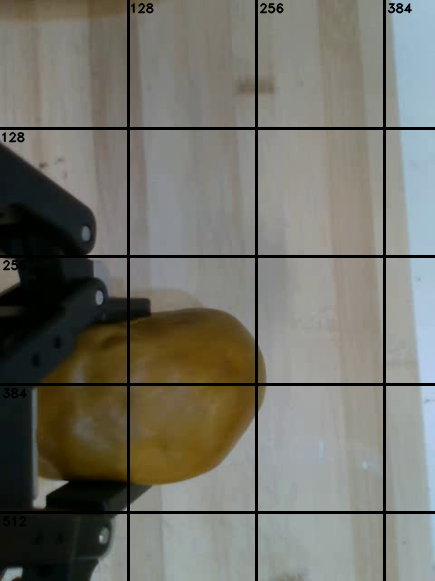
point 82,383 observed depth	147 mm.
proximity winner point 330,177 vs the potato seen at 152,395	The potato seen at 152,395.
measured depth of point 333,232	290 mm.
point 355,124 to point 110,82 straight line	130 mm.
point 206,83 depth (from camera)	279 mm.
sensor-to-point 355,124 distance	296 mm.
